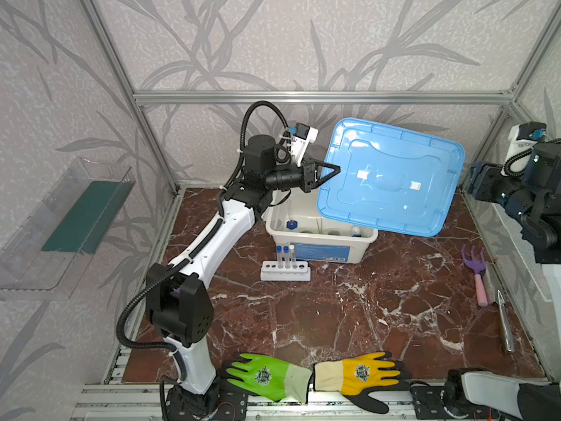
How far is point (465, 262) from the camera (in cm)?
102.6
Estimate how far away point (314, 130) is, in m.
0.676
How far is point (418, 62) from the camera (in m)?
0.918
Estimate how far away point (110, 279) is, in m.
0.903
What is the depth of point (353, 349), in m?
0.848
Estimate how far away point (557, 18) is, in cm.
79.4
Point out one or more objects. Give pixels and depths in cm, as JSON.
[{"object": "white test tube rack", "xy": [272, 271], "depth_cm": 96.7}]
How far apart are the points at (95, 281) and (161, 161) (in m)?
0.492
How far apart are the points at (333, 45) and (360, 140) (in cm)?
35.1
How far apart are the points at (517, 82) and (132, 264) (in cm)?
135.6
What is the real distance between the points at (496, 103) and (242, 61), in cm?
81.8
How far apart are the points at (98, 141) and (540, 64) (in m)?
1.270
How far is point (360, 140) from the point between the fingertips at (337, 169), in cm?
8.5
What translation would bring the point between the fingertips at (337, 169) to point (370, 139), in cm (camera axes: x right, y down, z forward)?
7.8, -6.6, -1.4
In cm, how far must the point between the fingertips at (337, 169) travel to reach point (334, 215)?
11.5
